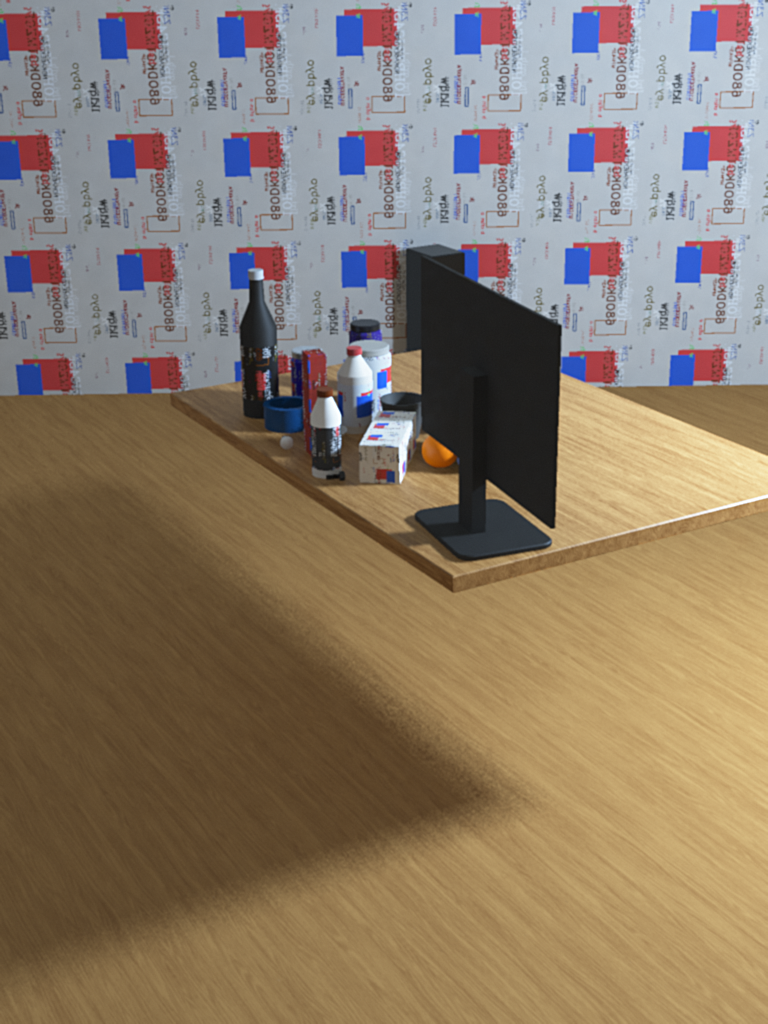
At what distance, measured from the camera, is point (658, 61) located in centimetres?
503.5

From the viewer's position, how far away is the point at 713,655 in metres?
3.490

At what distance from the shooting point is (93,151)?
512.4 centimetres

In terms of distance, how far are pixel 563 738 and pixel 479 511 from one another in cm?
85.7

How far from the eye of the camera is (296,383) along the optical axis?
10.334 feet

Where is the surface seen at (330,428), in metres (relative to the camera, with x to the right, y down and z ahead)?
(-0.097, -0.151, 2.727)

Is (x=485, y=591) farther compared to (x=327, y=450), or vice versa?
(x=485, y=591)

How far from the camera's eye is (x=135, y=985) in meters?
2.440

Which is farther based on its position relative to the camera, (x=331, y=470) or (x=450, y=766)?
(x=450, y=766)

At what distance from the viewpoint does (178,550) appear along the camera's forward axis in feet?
13.454

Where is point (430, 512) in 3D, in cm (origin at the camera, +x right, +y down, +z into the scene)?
(7.9, 0.1, 257.3)

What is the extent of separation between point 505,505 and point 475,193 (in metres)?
2.812

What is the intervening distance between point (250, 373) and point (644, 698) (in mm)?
1118

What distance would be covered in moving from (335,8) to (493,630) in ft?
7.865

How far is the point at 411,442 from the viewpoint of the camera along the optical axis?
2.846 meters

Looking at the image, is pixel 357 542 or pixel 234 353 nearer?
pixel 357 542

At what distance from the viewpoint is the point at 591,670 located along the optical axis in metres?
3.429

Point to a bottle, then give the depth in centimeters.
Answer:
[258, 350], 303.6 centimeters
